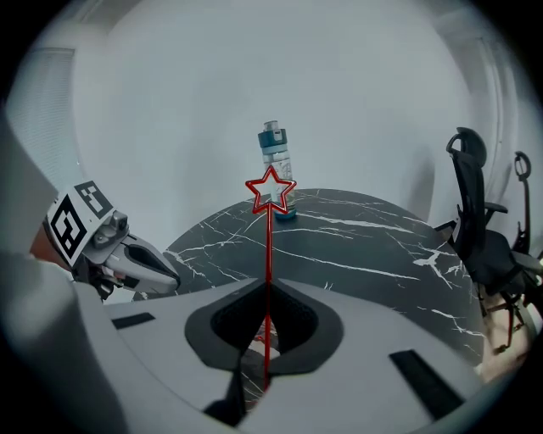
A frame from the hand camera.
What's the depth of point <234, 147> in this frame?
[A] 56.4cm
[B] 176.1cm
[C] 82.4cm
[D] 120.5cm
[A]
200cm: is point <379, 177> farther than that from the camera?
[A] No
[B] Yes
[A]
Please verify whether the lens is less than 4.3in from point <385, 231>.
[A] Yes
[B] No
[B]
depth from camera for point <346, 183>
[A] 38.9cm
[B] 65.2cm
[B]
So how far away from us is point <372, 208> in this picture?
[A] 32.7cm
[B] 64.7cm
[A]
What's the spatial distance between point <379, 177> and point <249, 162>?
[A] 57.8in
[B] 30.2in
[B]
